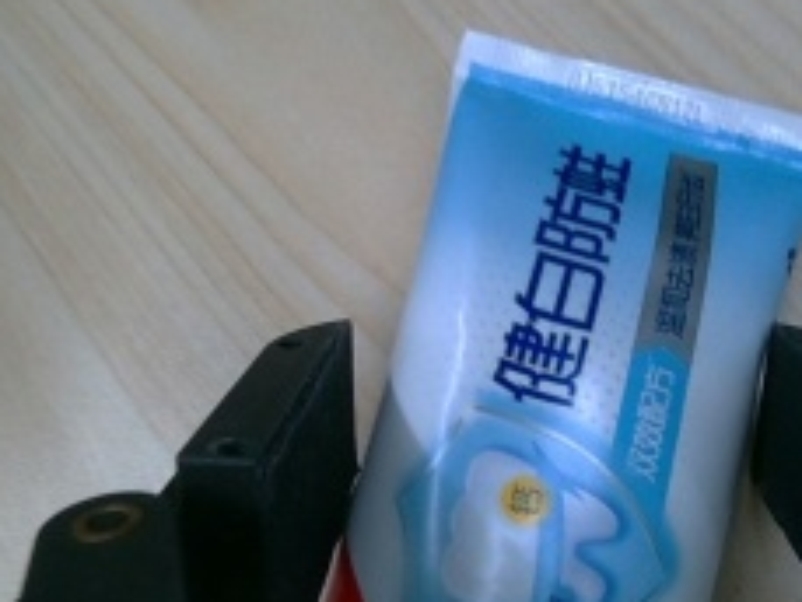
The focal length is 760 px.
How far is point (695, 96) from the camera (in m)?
0.115
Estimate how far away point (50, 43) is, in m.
0.141
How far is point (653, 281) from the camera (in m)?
0.098
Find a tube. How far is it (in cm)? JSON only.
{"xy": [523, 582], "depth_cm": 8.2}
